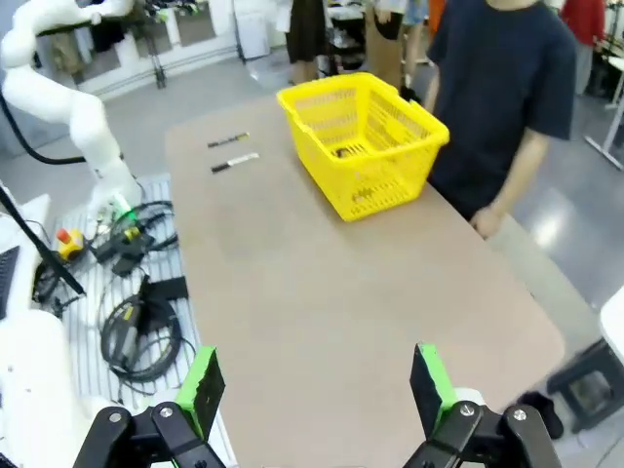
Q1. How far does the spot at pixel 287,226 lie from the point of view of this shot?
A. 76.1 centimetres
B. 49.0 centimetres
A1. A

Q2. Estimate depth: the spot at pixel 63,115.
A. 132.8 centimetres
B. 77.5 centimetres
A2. B

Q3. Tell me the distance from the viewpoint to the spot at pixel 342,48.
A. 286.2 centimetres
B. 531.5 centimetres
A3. A

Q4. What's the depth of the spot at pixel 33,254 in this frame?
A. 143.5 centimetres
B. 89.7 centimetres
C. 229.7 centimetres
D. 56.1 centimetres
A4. B

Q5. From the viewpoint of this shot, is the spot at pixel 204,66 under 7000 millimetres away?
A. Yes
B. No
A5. A

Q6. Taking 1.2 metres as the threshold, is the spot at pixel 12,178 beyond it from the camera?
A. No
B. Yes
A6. B

